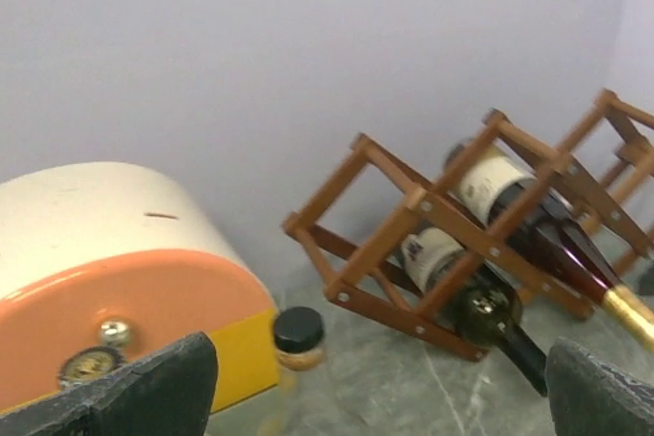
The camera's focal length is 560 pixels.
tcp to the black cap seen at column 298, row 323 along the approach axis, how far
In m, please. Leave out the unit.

0.093

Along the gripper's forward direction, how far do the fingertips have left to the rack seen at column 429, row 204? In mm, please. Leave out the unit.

260

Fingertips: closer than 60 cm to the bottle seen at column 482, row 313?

yep

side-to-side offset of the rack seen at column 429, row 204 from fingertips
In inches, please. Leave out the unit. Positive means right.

1.0

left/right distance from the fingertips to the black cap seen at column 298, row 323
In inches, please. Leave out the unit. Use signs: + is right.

-2.0

